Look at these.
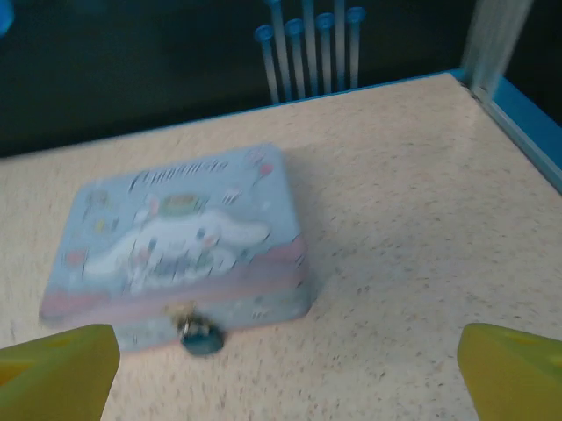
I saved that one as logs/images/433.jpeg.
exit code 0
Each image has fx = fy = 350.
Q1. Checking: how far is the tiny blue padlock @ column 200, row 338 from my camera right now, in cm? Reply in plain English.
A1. It's 23.8 cm away.

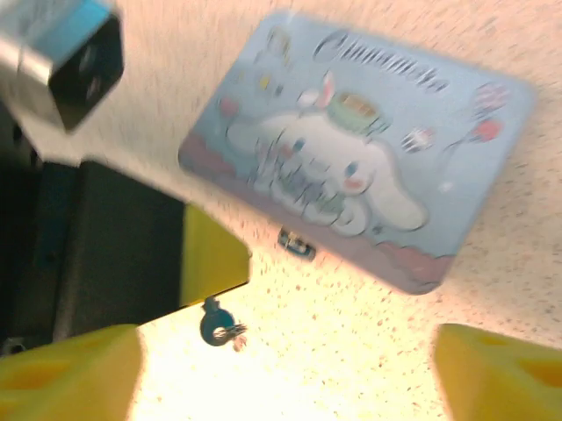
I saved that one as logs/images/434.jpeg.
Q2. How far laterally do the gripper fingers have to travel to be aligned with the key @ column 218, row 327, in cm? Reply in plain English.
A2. Best guess: 2.6 cm to the left.

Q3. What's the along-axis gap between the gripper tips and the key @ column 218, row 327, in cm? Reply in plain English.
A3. Looks like 3.3 cm.

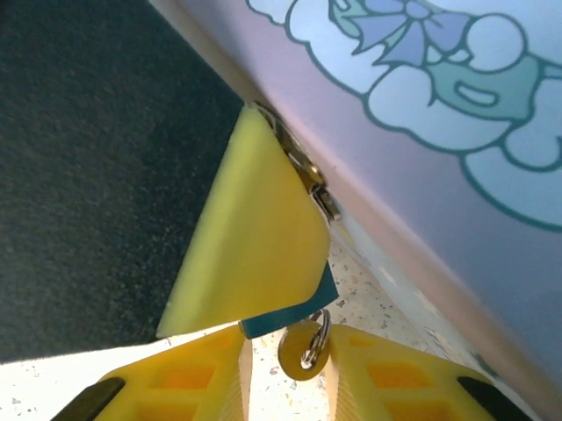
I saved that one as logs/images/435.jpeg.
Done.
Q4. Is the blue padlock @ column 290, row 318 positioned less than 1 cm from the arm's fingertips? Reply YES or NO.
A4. NO

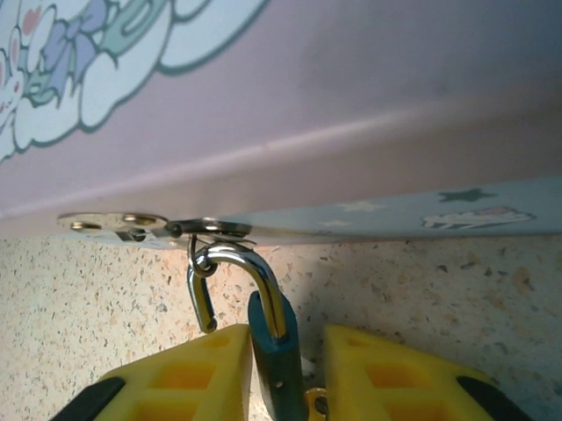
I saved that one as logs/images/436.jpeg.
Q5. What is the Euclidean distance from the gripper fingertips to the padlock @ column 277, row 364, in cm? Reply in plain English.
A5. Close to 1.3 cm.

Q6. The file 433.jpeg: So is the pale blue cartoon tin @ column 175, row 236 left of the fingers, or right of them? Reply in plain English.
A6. Looks like left.

